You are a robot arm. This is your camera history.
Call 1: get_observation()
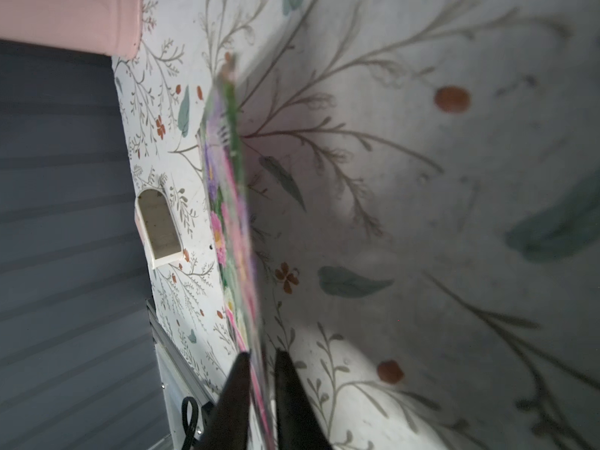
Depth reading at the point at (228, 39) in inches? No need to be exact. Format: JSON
{"answer_in": 5}
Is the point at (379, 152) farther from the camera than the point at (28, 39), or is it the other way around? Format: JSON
{"answer": "point at (28, 39)"}
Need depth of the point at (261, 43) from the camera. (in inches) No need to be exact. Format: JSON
{"answer_in": 4}
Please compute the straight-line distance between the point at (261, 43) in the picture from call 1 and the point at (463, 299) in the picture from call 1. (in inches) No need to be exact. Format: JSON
{"answer_in": 4}
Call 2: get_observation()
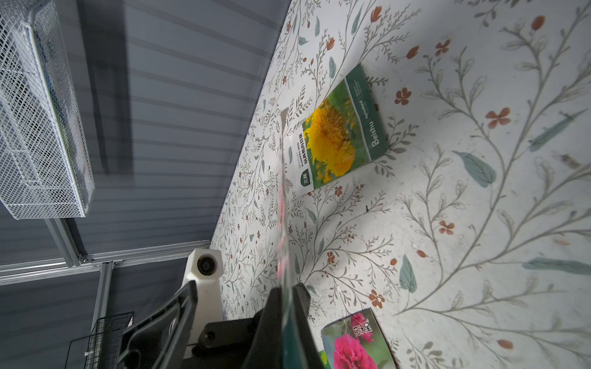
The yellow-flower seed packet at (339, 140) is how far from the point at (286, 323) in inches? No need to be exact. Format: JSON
{"answer_in": 10}
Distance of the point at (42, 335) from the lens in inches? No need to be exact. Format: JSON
{"answer_in": 24}
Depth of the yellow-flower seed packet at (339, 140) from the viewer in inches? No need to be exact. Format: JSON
{"answer_in": 11}
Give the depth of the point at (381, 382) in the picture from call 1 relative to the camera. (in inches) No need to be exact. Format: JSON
{"answer_in": 4}
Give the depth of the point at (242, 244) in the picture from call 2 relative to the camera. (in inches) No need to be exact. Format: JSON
{"answer_in": 23}
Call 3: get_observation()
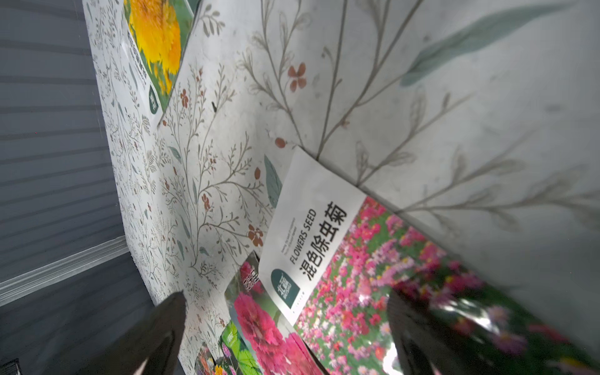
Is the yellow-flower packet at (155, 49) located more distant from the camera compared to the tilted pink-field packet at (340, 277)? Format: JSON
{"answer": true}
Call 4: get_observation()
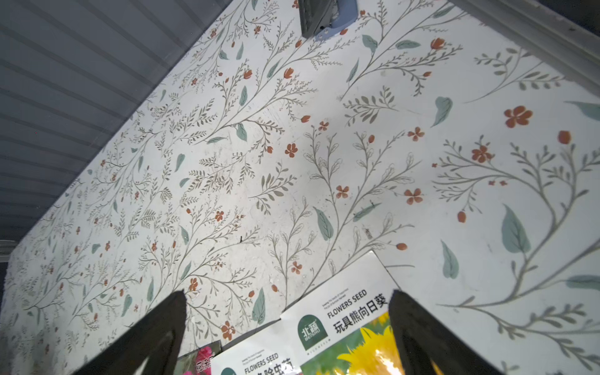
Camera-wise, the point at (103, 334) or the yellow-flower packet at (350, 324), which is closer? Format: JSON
{"answer": "yellow-flower packet at (350, 324)"}
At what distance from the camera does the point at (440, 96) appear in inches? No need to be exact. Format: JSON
{"answer_in": 8}
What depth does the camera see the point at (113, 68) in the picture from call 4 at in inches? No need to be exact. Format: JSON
{"answer_in": 17}
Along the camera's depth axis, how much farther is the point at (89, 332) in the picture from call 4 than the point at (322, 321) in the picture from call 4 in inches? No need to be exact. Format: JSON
{"answer_in": 6}
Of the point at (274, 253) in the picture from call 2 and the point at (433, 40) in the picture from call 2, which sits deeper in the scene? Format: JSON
{"answer": "point at (274, 253) in the picture from call 2"}
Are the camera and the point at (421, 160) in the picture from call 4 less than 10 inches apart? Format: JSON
{"answer": true}
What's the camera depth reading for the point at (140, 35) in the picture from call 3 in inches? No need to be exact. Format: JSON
{"answer_in": 8}
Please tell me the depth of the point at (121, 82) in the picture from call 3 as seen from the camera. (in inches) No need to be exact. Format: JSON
{"answer_in": 12}
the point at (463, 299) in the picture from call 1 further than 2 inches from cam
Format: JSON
{"answer": true}
